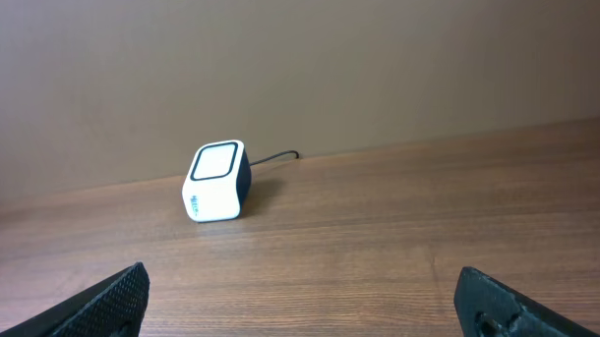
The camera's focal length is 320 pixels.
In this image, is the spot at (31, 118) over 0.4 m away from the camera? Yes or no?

Yes.

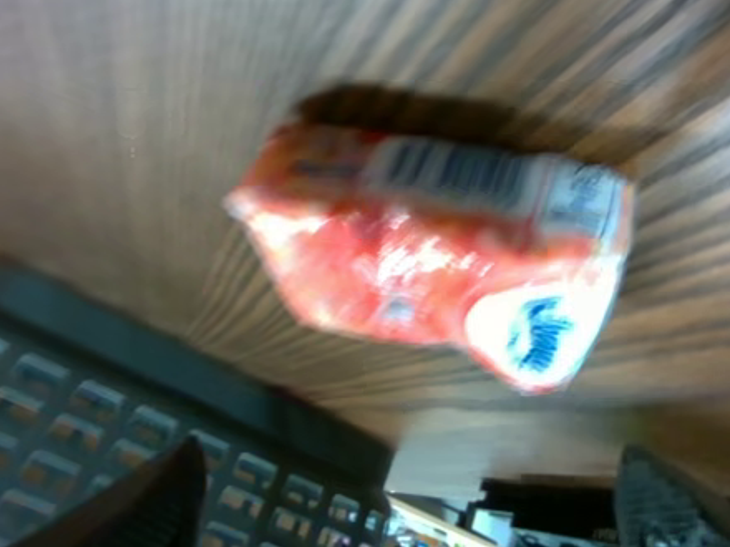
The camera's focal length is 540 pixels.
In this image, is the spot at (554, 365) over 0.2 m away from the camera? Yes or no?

No.

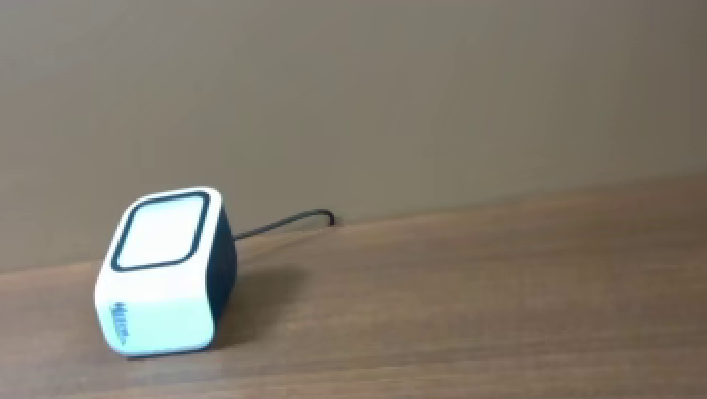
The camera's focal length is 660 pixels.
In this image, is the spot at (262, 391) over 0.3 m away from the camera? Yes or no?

Yes.

